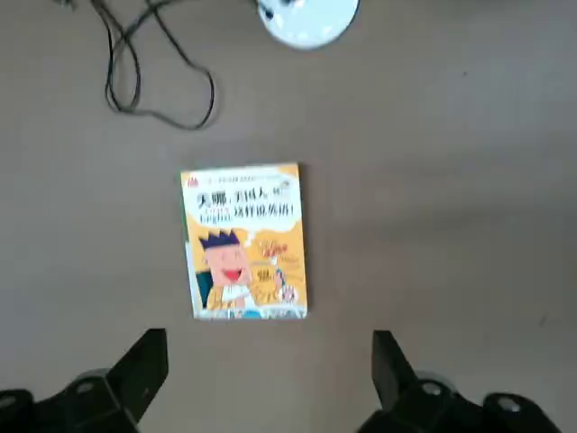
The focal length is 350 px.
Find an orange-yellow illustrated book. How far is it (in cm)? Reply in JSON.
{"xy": [244, 241], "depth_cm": 52.8}
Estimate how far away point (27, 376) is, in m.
0.643
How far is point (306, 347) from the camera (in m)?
0.586
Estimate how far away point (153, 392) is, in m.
0.126
